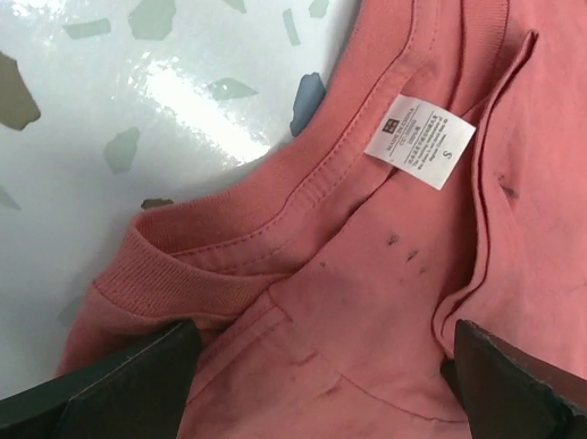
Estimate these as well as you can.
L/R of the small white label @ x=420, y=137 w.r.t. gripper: right
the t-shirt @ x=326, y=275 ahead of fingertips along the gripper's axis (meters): 0.028
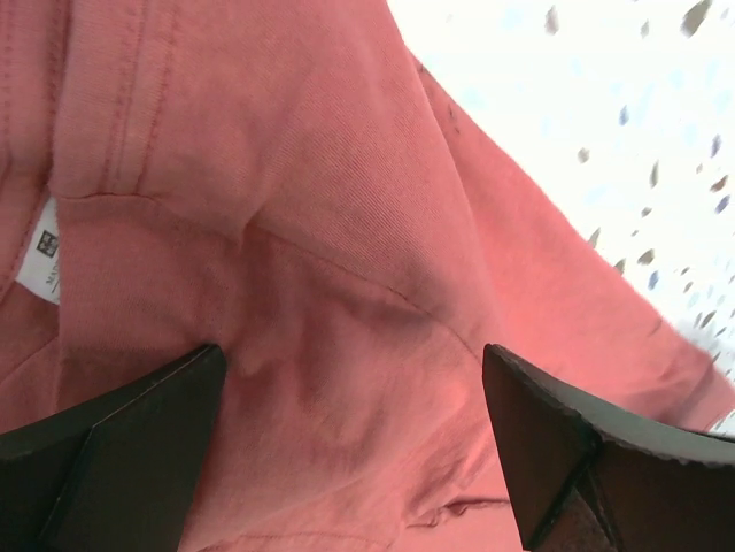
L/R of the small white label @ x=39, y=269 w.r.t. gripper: left
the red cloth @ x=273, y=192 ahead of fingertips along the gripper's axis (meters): 0.026
